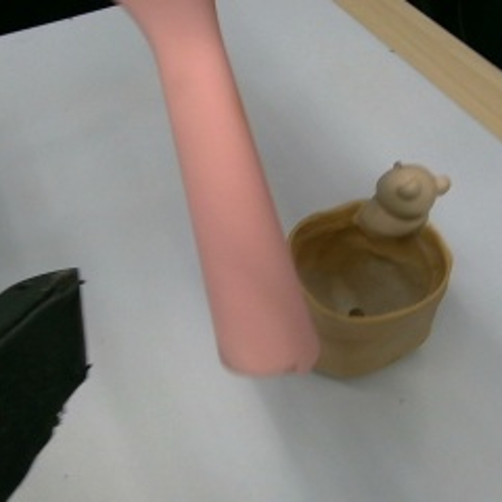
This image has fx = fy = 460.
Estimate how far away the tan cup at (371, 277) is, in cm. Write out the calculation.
Actual size: about 9.2 cm
Edges: (369, 200), (374, 371)
Size in pixels = sqrt((374 - 369)^2 + (371 - 200)^2) = 171 px
Depth = focal length * actual size / size in pixels = 460 * 9.2 / 171 = 24.7 cm
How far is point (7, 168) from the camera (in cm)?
34.8
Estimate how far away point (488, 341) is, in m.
0.266
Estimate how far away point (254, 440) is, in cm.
23.9
